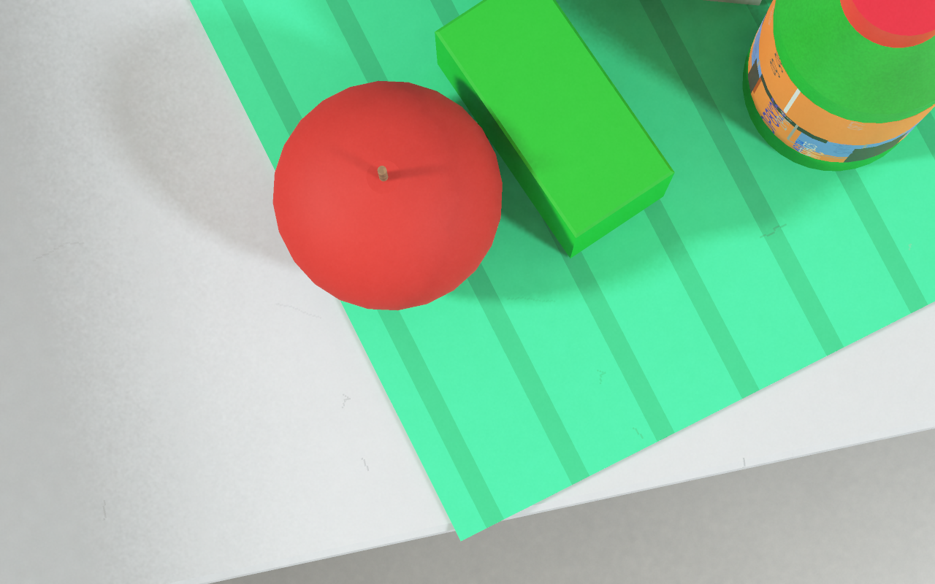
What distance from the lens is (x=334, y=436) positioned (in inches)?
26.54

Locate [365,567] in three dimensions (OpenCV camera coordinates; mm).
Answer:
(-60, 164, 1333)

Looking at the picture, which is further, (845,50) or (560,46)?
(560,46)

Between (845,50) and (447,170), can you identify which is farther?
(447,170)

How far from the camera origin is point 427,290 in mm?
637

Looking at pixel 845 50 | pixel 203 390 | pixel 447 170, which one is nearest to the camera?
pixel 845 50

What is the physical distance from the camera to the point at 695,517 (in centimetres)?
133.5

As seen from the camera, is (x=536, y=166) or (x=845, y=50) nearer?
(x=845, y=50)

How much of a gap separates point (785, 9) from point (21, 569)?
0.913ft

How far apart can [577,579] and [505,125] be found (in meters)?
0.726

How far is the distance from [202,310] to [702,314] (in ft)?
0.495

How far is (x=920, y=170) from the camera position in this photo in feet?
2.237

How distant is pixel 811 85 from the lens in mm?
599

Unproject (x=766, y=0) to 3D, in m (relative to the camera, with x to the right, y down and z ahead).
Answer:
(0.092, -0.090, 0.689)

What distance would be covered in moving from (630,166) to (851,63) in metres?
0.079

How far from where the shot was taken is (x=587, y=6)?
2.260 ft

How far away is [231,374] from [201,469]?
1.17 inches

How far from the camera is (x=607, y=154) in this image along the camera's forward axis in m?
0.640

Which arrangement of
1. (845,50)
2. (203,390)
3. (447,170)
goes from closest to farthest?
1. (845,50)
2. (447,170)
3. (203,390)

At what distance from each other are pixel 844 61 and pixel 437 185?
11.7 centimetres

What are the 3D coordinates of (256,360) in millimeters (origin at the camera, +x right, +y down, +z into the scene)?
(-64, 21, 677)

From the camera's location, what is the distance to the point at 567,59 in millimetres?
643

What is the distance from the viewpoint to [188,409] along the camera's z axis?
67.6 cm
